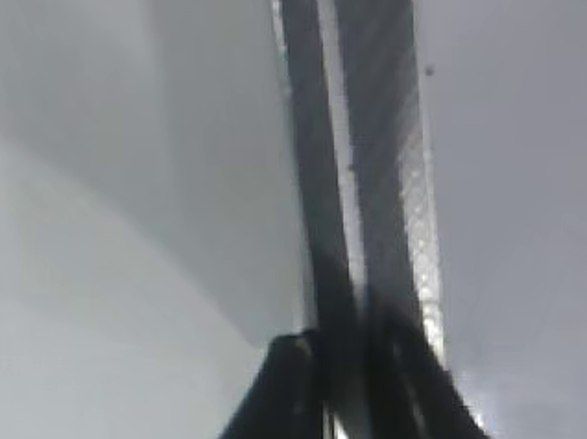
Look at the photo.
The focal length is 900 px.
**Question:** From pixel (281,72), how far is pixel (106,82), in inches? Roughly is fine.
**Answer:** 1 inch

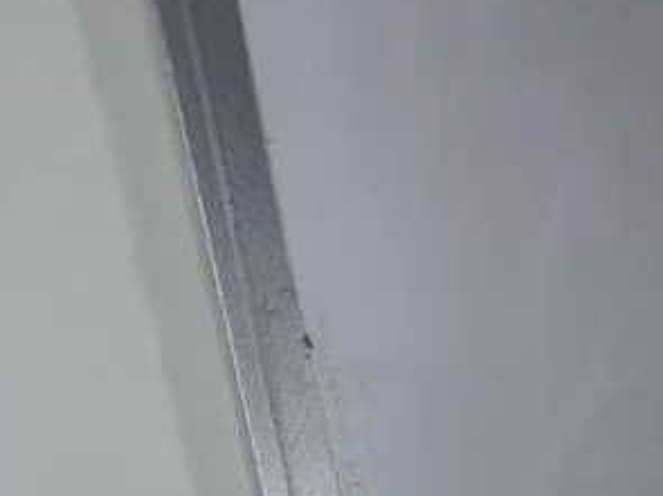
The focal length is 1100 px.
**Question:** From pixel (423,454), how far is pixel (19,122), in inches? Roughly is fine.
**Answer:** 5 inches

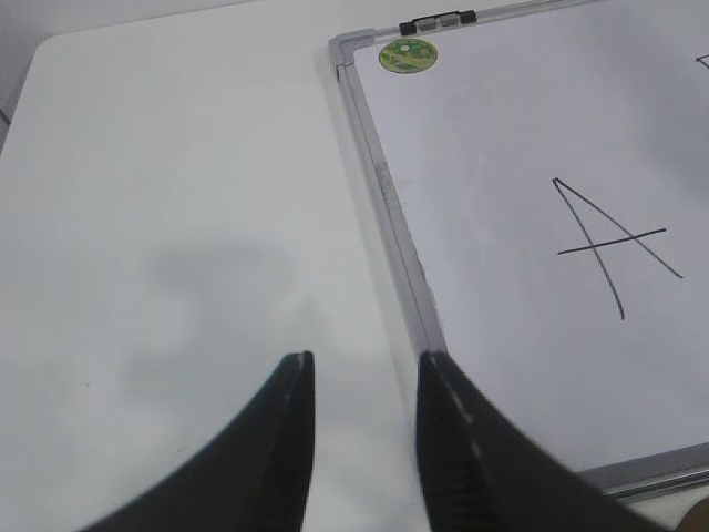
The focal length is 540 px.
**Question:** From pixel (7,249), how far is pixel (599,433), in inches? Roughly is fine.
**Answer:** 17 inches

